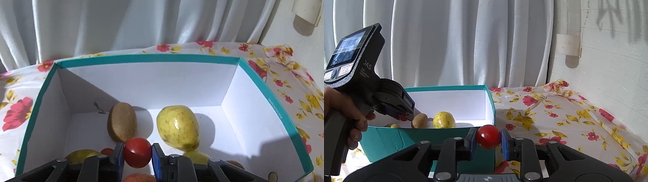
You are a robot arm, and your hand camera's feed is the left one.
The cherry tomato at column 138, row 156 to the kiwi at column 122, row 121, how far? 12 cm.
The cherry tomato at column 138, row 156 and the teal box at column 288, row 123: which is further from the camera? The teal box.
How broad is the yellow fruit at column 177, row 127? 6 cm.
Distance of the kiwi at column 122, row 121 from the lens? 26 cm.
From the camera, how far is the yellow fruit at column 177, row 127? 23 cm.
